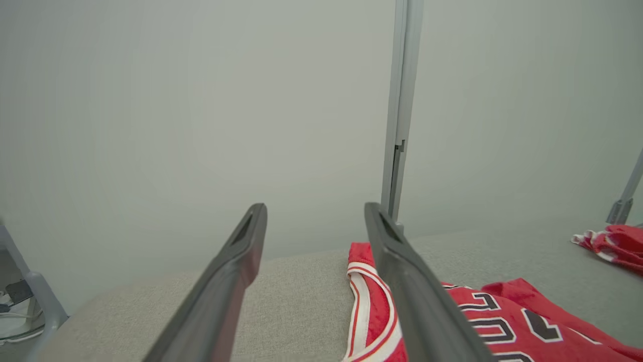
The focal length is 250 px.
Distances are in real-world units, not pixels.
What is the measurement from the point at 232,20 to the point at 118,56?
238mm

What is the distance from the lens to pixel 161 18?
473 mm

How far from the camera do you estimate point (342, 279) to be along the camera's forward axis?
379mm

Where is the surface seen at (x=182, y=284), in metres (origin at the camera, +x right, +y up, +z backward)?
(-0.220, -0.173, -0.394)

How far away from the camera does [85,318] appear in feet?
1.115

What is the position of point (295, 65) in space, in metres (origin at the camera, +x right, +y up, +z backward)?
(-0.057, 0.250, -0.557)

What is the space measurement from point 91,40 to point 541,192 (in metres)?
1.330

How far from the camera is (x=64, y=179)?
0.534m

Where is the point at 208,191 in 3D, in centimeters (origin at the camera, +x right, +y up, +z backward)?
(-27.7, -3.8, -61.5)

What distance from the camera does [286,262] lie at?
44.0 cm

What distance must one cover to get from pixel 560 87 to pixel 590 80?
0.128 metres

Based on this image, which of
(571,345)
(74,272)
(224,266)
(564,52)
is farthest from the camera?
(564,52)

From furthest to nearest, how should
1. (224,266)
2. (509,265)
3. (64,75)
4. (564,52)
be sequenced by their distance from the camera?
1. (564,52)
2. (64,75)
3. (509,265)
4. (224,266)

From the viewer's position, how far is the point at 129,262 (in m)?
0.635

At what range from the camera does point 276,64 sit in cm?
54.9

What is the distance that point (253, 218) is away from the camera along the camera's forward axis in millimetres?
92

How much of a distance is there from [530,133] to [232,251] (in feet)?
3.214

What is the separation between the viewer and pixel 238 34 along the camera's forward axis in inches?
20.22

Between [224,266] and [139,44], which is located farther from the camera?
[139,44]

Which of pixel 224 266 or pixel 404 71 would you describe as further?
pixel 404 71

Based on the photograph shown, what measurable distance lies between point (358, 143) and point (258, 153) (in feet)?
0.841

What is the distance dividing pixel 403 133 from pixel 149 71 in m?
0.614

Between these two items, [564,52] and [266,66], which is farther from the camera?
[564,52]
